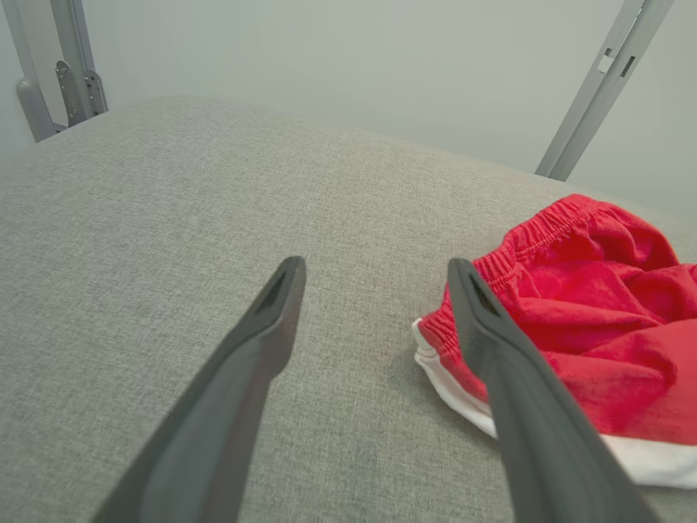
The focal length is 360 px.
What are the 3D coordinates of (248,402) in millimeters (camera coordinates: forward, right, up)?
(69, -19, -27)

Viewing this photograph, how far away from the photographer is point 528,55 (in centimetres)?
58.5

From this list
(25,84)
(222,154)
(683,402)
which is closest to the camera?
(683,402)

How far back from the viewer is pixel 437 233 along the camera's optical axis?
0.886 feet

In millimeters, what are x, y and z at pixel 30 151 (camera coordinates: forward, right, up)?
(295, -270, 93)

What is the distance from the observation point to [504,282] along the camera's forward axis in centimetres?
16.9

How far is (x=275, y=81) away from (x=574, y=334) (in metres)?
0.704

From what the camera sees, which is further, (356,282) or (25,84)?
(25,84)

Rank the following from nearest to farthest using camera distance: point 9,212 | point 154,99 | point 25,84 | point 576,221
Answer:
point 576,221, point 9,212, point 154,99, point 25,84

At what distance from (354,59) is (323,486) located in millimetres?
685

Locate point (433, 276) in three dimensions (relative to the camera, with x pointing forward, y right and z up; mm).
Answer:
(236, 57, -10)

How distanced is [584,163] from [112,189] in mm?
793

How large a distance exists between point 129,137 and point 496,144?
2.073 feet

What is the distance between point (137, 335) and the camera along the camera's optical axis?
0.177 metres

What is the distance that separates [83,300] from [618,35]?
799 mm

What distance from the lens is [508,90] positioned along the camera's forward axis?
2.053 ft

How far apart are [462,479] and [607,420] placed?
72 millimetres

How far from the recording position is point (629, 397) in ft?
0.507

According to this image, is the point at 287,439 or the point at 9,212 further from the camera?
the point at 9,212

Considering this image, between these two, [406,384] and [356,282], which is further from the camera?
[356,282]

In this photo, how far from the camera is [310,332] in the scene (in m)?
0.192

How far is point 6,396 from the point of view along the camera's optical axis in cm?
14.8

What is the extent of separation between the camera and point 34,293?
185 mm
